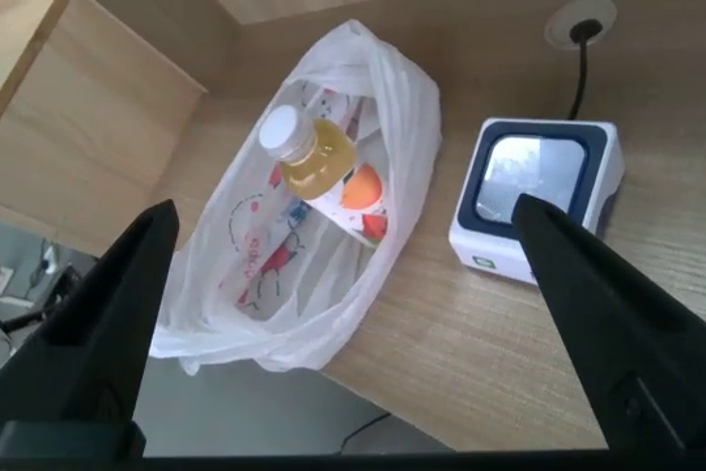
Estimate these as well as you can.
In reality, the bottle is 0.058 meters wide.
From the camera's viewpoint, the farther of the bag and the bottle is the bag.
